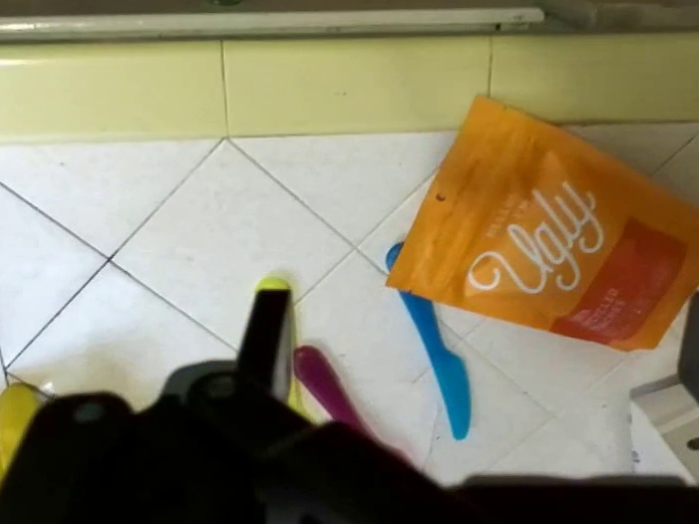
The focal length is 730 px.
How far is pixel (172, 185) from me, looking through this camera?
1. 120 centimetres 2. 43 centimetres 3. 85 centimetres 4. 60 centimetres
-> 2. 43 centimetres
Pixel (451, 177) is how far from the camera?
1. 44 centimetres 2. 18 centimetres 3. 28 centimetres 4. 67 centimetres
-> 1. 44 centimetres
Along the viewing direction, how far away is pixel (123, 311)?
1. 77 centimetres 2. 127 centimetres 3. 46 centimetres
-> 3. 46 centimetres
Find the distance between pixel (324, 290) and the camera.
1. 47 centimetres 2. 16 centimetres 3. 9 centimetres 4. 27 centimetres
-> 1. 47 centimetres
